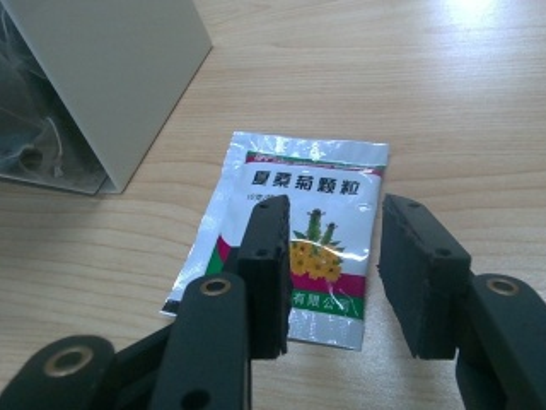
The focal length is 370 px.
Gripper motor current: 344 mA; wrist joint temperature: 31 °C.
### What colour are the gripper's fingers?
The gripper's fingers are black.

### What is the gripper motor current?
344 mA

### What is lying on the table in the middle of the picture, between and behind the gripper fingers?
A sachet with Chinese writing

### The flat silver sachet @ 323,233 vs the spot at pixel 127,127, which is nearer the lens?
The flat silver sachet @ 323,233.

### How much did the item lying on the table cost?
The photo can't show what it cost.

